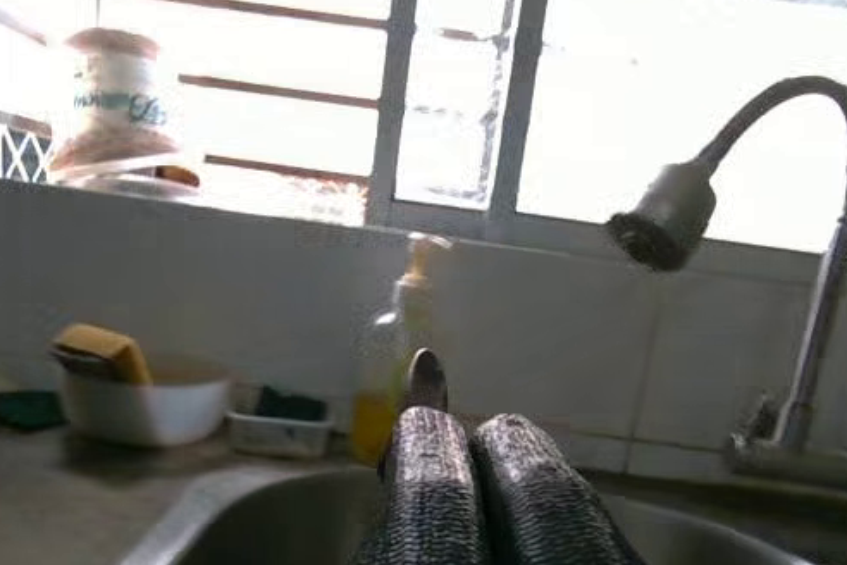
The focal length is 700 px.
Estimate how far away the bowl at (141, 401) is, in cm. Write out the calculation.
Real size ≈ 12.2 cm
Edges: (62, 401), (229, 401)
Size in pixels = 229 - 62 = 167 px
Depth = focal length × real size / size in pixels = 700 × 12.2 / 167 = 51.1 cm
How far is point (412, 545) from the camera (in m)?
0.07
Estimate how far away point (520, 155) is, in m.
0.65
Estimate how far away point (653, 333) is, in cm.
60.3
